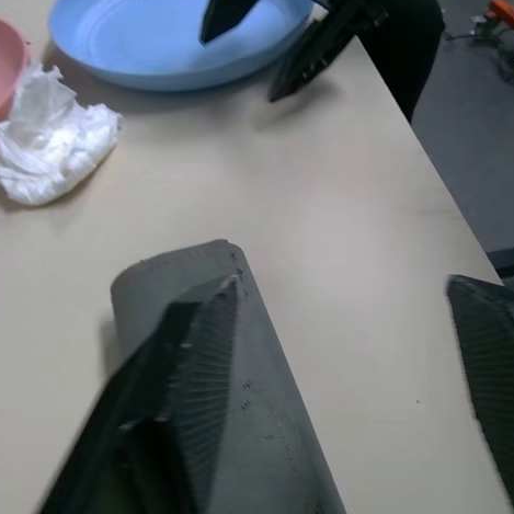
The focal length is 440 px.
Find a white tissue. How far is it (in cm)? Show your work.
Pixel: (53, 141)
Edges: (10, 115), (88, 173)
Size in the image = sqrt((88 - 10)**2 + (173 - 115)**2) = 97 px
True size ~ 5.5 cm
Distance from the camera = focal length * true size / size in the image = 440 * 5.5 / 97 = 24.9 cm
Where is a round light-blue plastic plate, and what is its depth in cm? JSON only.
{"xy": [133, 36], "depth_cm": 33.3}
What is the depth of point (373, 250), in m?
0.216
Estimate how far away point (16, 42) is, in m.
0.297
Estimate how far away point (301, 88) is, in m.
0.296
